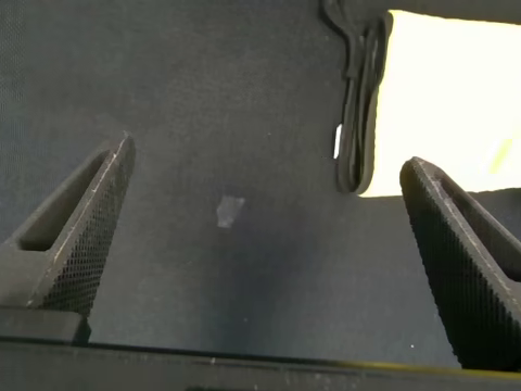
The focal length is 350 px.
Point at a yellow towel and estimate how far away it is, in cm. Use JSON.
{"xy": [474, 98], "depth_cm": 30.3}
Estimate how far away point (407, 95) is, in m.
0.284
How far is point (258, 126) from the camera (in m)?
0.272
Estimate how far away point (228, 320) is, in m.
0.301
